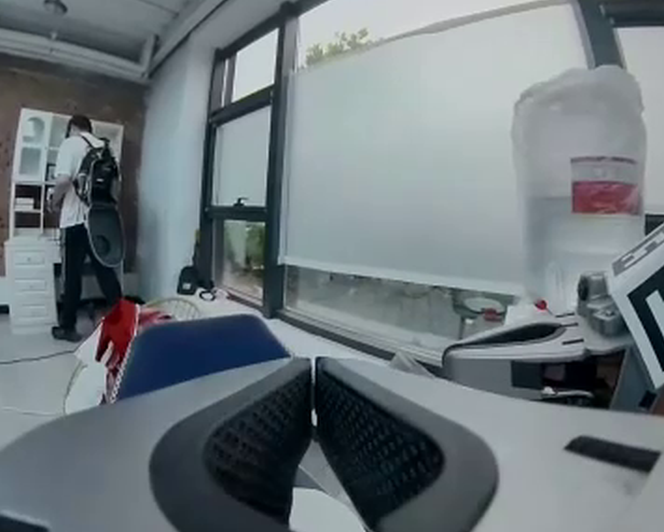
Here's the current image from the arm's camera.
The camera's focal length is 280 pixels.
is the spot at (148,219) closer than 18 feet to the camera
(yes/no)
yes
Which object has the greater depth, the spot at (413,36) or the spot at (144,198)?
the spot at (144,198)
depth from camera for the spot at (532,215)
Report lengths in feet.
1.7 feet
Would you say the spot at (250,284) lies more than 11 feet from where the camera is? (yes/no)
no
How far from the spot at (532,215) is the spot at (413,36) (feet)?
4.3 feet
depth of the spot at (456,280)
Report lengths in feet.
4.2 feet
What's the camera's distance to the spot at (556,94) (feet)?
1.4 feet
How far is it from the spot at (250,284) over to the spot at (556,94) (feet)?
7.5 feet
